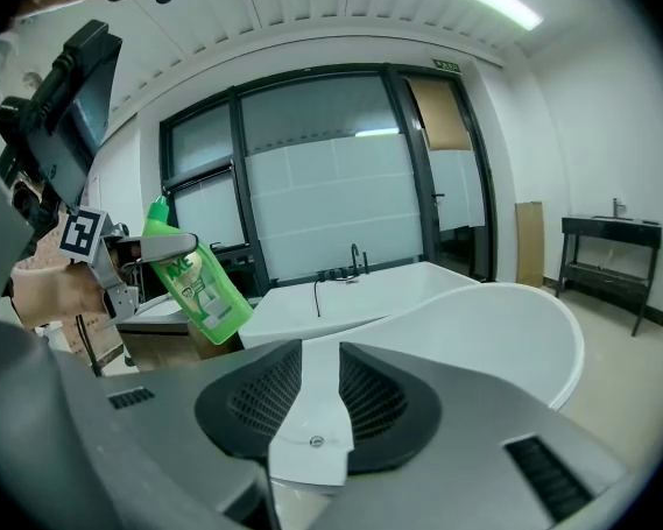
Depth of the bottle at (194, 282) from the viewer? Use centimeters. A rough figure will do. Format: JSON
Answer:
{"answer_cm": 20}
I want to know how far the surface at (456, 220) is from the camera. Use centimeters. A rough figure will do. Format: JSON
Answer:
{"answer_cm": 150}
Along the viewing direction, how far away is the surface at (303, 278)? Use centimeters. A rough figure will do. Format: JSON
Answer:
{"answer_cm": 157}
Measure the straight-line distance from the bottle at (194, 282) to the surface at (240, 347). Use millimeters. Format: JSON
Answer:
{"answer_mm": 1041}
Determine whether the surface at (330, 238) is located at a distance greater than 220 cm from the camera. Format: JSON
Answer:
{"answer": false}
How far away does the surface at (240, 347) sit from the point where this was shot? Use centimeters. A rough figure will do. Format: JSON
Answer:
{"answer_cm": 101}
